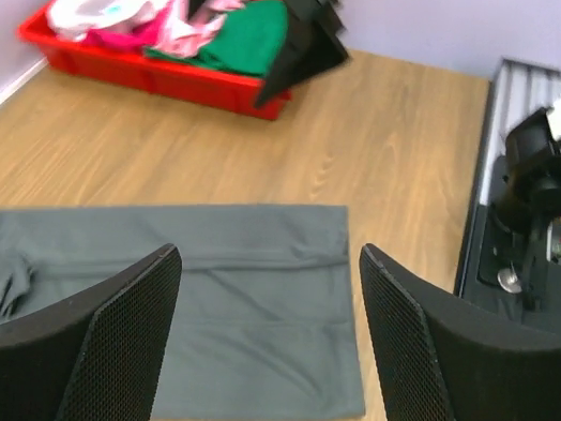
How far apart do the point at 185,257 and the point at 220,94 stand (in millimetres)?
248

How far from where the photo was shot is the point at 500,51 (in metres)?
0.673

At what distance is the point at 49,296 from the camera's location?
471 millimetres

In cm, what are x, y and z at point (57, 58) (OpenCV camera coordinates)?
(-35.5, -24.1, 65.9)

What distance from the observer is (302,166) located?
22.44 inches

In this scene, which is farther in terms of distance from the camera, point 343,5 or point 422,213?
point 343,5

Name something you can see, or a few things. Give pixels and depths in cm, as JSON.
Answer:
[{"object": "unfolded shirts", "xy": [228, 41], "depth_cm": 61.7}, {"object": "red tray", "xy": [154, 75], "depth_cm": 61.1}]

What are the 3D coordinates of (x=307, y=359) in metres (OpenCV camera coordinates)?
(0.028, 0.152, 0.429)

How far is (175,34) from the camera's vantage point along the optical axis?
0.579m

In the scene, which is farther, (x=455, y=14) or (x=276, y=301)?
(x=455, y=14)

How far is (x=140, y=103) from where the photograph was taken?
2.114 ft

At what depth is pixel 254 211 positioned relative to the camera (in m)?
0.529

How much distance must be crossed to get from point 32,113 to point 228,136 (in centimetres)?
31.0

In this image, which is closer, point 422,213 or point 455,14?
point 422,213

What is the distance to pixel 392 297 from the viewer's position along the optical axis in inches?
4.18

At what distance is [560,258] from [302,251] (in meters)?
0.303

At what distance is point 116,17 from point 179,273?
561mm

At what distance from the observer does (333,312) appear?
0.456m
